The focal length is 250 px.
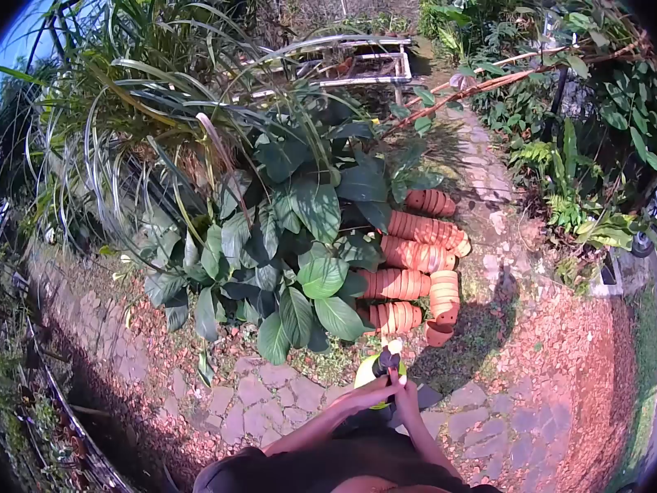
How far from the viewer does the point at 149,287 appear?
46.13 inches

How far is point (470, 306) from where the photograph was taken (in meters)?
1.324

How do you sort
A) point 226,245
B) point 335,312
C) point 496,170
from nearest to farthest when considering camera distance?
point 226,245 → point 335,312 → point 496,170

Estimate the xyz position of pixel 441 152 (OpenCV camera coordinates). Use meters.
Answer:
(1.024, -0.856, 2.012)

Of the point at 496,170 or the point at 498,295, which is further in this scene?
the point at 496,170

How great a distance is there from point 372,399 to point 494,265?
56.69 inches

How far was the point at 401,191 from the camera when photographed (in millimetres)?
1202

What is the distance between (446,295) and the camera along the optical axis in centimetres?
123.2

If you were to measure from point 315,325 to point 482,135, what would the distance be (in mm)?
2289

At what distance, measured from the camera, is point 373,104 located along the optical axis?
8.593ft

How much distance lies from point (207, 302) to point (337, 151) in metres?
1.068

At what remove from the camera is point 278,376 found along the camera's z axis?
1341 millimetres

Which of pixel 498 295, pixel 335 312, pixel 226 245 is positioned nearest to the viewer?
pixel 226 245

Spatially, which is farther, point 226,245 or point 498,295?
point 498,295

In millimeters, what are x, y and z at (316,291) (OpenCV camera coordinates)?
(-51, 191, 1070)

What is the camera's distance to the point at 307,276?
106.8 centimetres

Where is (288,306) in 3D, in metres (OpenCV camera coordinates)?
(-0.182, 0.269, 1.113)

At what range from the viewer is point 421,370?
1.229 metres

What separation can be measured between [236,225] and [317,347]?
27.23 inches

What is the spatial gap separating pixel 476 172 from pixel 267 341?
1.947m

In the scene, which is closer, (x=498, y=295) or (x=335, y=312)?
(x=335, y=312)

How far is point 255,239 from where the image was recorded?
108.2 cm

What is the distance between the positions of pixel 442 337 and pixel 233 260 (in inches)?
43.73
